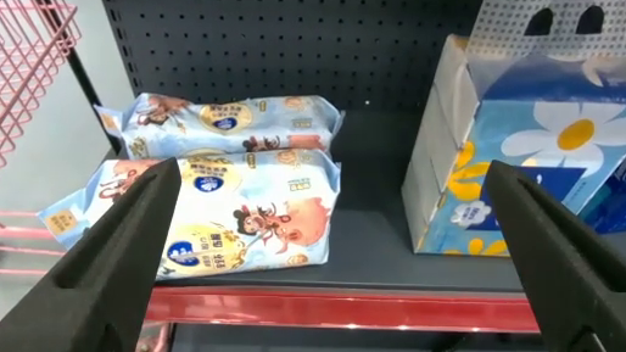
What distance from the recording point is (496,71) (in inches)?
12.25

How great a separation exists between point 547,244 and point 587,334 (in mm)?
22

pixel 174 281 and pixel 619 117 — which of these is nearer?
pixel 619 117

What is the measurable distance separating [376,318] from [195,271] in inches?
7.45

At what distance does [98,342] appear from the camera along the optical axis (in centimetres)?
7.3

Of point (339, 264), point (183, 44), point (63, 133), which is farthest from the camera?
point (63, 133)

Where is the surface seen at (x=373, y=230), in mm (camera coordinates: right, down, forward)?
(68, 62, 452)

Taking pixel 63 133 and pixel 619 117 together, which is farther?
pixel 63 133

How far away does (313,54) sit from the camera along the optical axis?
541 millimetres

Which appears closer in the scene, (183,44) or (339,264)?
(339,264)

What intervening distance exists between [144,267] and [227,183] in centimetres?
25.0

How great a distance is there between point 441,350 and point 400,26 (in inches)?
23.05

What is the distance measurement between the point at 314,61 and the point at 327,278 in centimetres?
29.5

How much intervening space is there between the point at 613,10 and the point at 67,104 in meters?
1.449

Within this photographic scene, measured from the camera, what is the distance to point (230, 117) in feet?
1.380

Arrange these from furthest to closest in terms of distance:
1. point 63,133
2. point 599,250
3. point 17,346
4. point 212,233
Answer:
point 63,133
point 212,233
point 599,250
point 17,346

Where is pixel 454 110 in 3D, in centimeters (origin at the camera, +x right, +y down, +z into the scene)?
(11.7, -5.4, 33.5)

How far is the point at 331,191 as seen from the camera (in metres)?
0.349

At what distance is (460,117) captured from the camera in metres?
0.324

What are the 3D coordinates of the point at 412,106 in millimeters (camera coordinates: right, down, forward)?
(145, -101, 592)

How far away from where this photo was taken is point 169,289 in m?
0.388

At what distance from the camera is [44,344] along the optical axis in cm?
6.4

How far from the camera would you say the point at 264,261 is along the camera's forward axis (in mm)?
380
